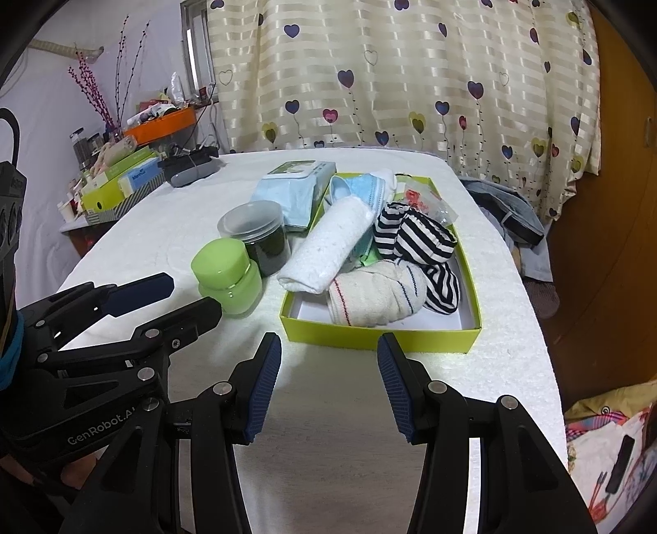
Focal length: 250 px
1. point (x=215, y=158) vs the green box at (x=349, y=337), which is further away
Point (x=215, y=158), I'd say.
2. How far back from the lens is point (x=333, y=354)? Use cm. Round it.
Looks like 19 cm.
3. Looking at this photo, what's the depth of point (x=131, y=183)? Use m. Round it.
Looks like 0.51 m.
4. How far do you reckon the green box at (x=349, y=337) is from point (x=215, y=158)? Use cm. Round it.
The distance is about 60 cm.
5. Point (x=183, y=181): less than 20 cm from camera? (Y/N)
N
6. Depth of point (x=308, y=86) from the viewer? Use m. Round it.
It's roughly 0.62 m from the lens.
